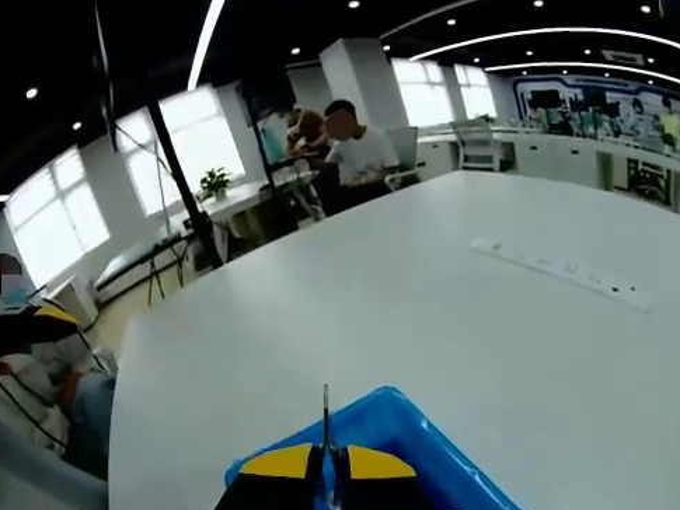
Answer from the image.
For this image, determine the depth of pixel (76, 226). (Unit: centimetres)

Estimated at 295.9 centimetres.

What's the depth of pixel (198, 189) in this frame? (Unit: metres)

Maybe 3.830 metres.

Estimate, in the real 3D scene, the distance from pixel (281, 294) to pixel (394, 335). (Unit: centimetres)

That's roughly 21.2 centimetres.

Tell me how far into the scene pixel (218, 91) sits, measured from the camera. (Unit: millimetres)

It's roughly 3686 millimetres from the lens.

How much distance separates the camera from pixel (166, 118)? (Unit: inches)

Estimated at 133.6 inches.

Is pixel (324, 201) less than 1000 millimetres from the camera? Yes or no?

No.

